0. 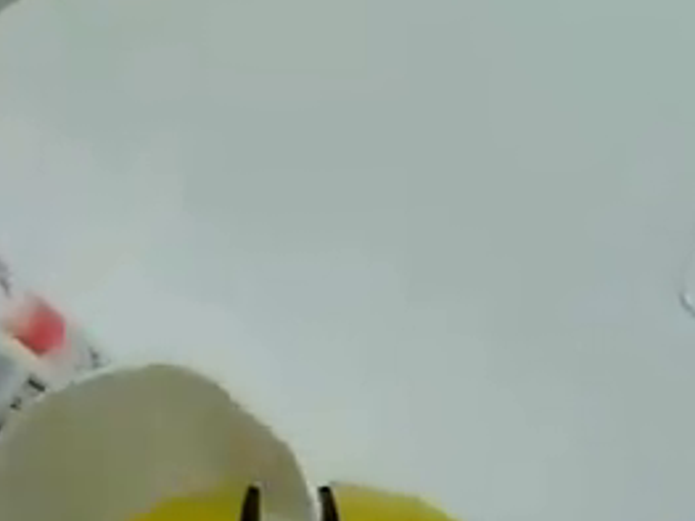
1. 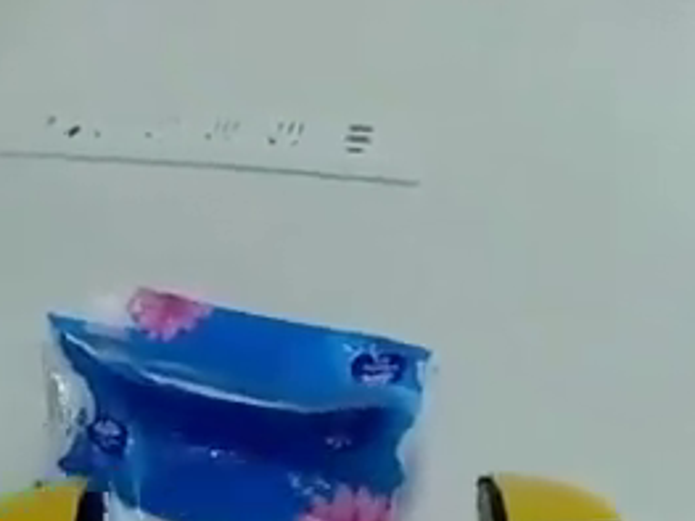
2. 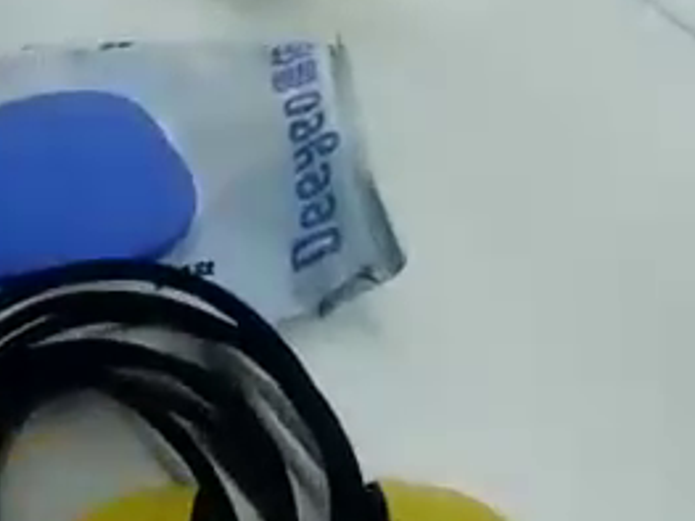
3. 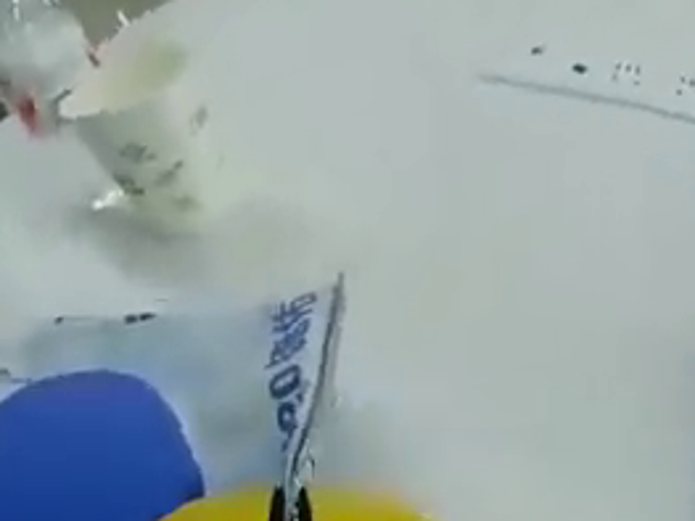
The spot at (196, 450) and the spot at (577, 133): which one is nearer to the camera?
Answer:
the spot at (196, 450)
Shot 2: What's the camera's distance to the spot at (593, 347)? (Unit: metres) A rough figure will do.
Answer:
approximately 0.15 m
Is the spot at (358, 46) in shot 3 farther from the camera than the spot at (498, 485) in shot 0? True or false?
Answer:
true
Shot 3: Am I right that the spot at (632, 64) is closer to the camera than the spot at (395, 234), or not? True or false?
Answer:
false
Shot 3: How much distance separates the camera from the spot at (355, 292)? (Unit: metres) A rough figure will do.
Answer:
approximately 0.23 m
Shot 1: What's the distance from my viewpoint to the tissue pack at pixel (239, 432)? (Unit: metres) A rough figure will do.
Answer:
approximately 0.18 m
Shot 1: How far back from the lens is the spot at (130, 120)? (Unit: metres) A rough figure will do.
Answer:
approximately 0.35 m
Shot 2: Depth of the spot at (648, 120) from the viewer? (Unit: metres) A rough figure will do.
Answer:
approximately 0.20 m
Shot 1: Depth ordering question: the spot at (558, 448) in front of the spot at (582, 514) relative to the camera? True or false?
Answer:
false
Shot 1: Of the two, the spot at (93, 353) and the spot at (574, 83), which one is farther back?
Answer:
the spot at (574, 83)
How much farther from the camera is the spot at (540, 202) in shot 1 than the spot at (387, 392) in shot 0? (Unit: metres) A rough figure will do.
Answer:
0.09 m
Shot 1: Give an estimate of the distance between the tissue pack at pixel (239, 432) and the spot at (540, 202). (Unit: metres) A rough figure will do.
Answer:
approximately 0.19 m
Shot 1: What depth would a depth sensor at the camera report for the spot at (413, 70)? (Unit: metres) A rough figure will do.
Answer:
approximately 0.37 m
